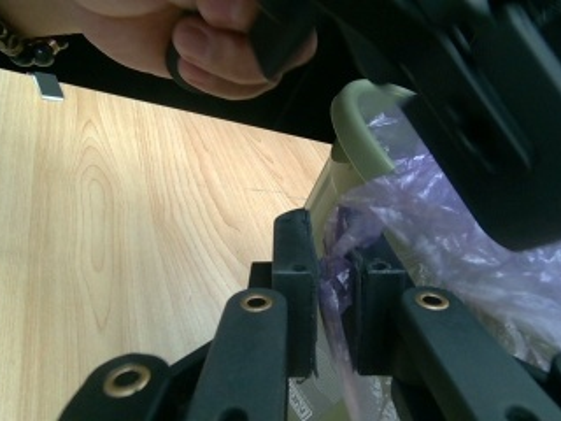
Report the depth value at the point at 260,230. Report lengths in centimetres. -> 39.4
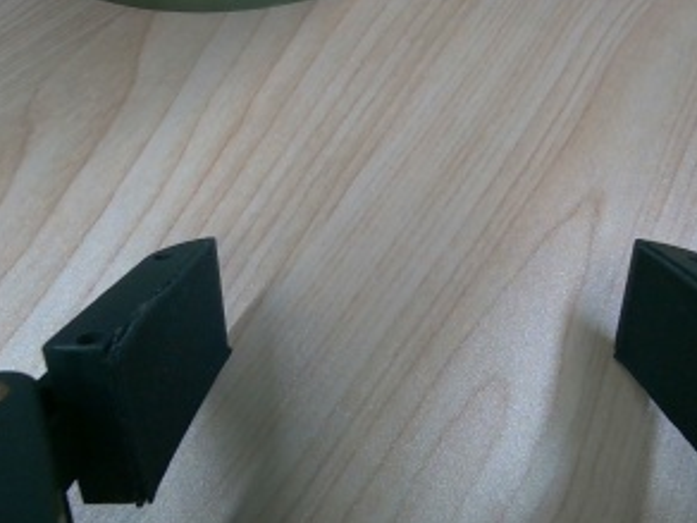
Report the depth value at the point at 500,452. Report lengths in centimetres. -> 9.2
